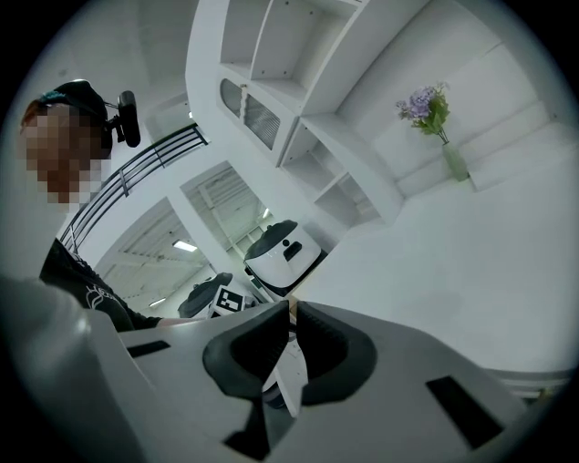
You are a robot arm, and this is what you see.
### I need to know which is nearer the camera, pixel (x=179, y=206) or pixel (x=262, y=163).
pixel (x=262, y=163)

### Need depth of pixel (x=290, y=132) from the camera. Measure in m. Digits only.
0.49

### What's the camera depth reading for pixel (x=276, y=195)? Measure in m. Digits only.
1.48

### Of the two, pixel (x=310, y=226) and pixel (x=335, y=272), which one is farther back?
pixel (x=310, y=226)

